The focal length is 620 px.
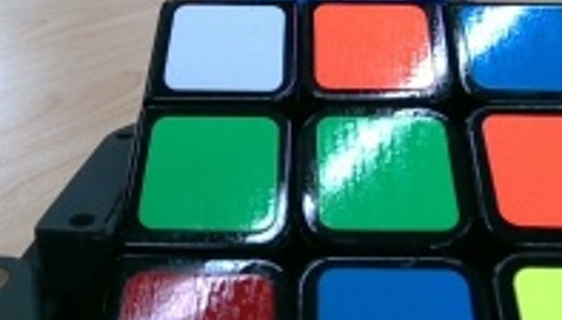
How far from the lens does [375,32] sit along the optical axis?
88mm

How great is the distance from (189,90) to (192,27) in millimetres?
11

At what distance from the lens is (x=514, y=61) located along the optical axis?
0.280ft

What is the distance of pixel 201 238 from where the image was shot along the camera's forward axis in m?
0.073

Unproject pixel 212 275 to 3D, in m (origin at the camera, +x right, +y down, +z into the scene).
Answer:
(-0.008, 0.013, 0.071)

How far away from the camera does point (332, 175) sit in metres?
0.076

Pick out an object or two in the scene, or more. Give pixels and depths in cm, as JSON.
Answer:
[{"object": "cube", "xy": [386, 241], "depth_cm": 7.2}]

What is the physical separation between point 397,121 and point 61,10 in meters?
0.299

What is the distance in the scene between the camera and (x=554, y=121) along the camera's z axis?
80 millimetres

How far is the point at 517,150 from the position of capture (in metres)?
0.077

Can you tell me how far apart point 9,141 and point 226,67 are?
0.659 feet

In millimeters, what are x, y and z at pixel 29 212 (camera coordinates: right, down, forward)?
(-93, 20, 231)

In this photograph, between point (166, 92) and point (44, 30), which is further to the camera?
point (44, 30)

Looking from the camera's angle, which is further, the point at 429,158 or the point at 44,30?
the point at 44,30

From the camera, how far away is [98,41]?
0.321 meters

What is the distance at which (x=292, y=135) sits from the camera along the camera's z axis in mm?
80

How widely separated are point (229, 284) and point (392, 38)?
0.136 ft
